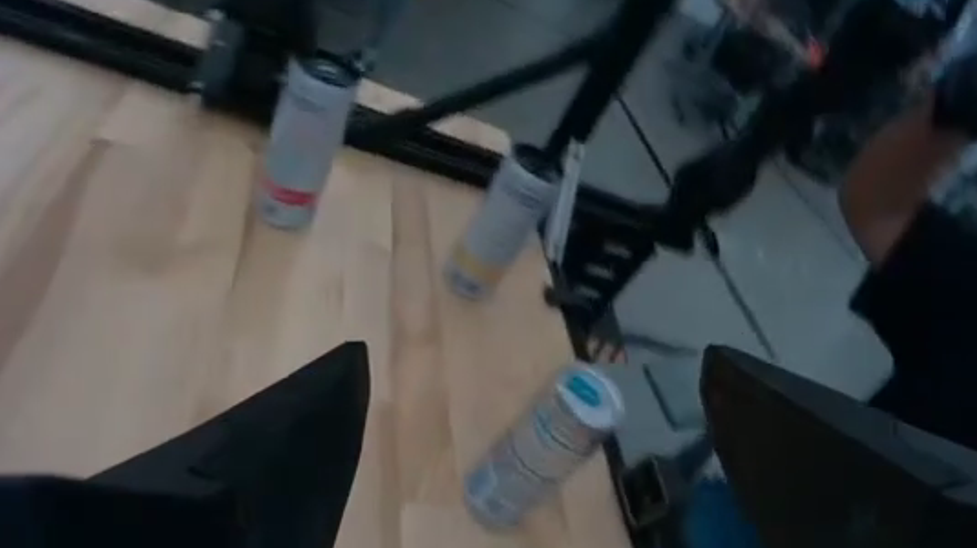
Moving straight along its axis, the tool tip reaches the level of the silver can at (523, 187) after 41 centimeters.
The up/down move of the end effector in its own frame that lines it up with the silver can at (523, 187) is 5 centimeters down.
